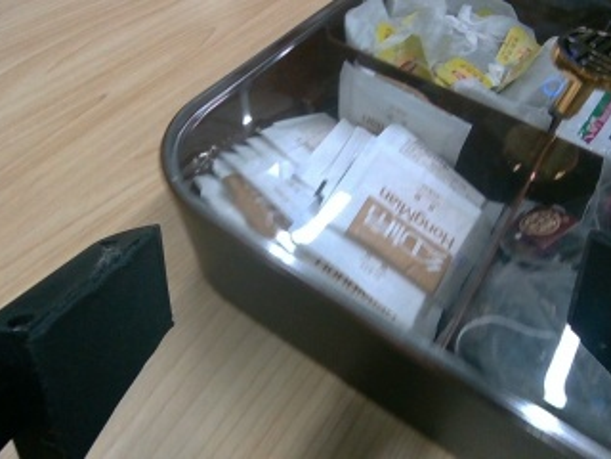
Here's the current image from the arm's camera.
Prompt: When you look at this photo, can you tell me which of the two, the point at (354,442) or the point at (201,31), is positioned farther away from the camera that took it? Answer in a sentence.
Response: The farther one is the point at (201,31).

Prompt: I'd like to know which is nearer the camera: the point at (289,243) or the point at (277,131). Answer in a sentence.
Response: The point at (289,243) is the nearer one.

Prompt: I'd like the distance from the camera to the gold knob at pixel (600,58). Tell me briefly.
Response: Roughly 14.2 cm from the viewpoint.

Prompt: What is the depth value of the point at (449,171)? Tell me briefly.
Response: 19.0 cm, roughly.

